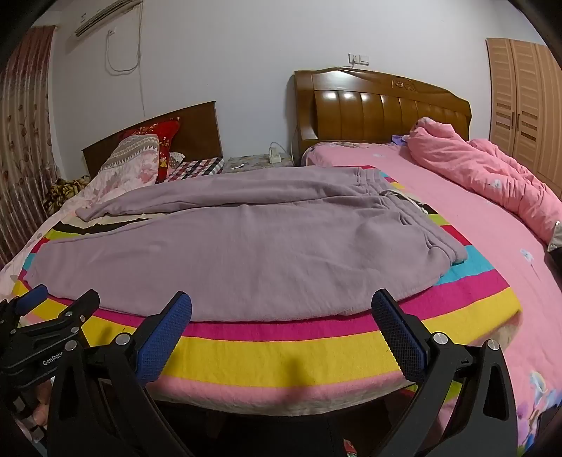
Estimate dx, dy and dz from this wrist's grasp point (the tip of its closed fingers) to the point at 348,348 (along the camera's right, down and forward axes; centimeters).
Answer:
(5.6, 6.3, 3.4)

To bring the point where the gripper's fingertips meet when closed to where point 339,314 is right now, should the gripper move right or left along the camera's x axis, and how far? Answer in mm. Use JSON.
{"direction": "right", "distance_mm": 53}

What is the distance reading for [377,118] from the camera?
133.1cm

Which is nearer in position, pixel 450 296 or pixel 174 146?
pixel 450 296

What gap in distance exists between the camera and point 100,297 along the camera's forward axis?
0.215 m

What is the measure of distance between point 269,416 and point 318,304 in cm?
11.7

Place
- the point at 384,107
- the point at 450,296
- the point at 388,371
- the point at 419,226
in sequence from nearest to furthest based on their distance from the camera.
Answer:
the point at 388,371 < the point at 450,296 < the point at 419,226 < the point at 384,107

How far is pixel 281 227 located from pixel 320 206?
92 millimetres

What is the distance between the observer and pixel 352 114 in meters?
1.322

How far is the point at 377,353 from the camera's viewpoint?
0.154 metres

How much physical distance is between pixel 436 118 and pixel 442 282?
184.4 centimetres

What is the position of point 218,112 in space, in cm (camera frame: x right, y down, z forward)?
(-47.5, -89.8, 139.7)

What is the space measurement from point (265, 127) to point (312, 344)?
160.2 centimetres

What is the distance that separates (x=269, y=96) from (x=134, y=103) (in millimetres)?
1133

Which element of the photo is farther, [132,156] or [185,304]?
[132,156]

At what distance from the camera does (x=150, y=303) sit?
213 mm

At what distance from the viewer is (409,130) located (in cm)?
135.5

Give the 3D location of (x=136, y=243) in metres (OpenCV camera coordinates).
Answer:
(-0.255, 0.018, 0.318)

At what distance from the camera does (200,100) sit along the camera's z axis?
1.329 metres

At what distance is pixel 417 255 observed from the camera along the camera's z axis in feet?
0.783

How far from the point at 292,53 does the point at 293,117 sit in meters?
0.528

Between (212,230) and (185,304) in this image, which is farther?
(212,230)

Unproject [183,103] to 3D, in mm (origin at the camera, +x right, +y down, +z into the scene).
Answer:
(-748, -982, 1319)

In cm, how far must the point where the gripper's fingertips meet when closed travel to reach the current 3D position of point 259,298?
9.6

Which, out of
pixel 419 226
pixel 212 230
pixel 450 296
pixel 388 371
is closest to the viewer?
pixel 388 371

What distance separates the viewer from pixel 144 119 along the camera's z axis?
4.364 feet

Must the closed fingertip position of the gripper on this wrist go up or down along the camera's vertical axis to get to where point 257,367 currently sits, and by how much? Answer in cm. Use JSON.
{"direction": "down", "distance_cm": 7.5}
